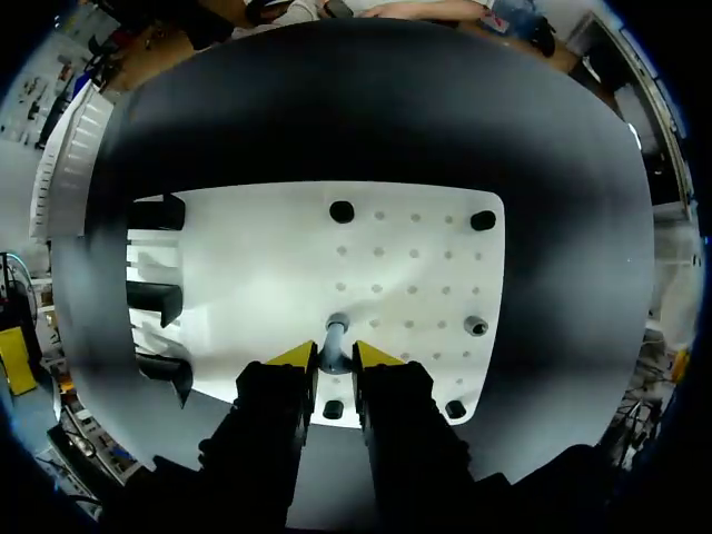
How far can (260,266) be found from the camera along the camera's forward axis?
13.5 centimetres

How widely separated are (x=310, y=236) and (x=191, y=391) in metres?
0.172

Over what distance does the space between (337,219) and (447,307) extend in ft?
0.260

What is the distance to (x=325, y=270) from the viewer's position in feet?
0.429

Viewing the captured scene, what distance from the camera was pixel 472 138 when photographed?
127 millimetres

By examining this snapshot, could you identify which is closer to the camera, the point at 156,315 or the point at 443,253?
the point at 443,253

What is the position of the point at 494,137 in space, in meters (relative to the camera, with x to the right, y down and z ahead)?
(0.107, -0.086, 0.125)

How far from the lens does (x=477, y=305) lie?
12.2 cm

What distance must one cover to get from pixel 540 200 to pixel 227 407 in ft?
0.941

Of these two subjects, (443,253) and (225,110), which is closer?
(443,253)

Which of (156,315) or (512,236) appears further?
(156,315)

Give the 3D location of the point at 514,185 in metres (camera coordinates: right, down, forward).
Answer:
(0.117, -0.051, 0.124)

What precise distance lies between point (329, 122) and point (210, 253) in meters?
0.116

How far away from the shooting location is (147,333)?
149mm

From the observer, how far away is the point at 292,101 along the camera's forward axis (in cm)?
13.9

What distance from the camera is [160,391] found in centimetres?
15.5

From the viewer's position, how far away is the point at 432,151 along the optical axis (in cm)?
13.0

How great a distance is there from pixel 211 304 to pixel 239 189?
0.078 m

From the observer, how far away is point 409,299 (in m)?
0.126

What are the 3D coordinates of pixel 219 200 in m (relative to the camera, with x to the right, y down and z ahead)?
(-0.082, -0.039, 0.137)

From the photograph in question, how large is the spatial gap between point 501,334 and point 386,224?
0.107 meters
